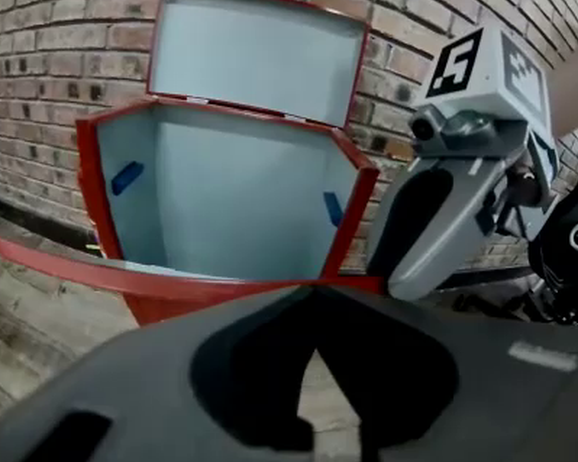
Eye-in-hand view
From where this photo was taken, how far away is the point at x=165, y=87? roughly 301 mm
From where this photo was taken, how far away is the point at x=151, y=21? roughly 244 mm
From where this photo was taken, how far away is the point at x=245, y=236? roughly 497 mm
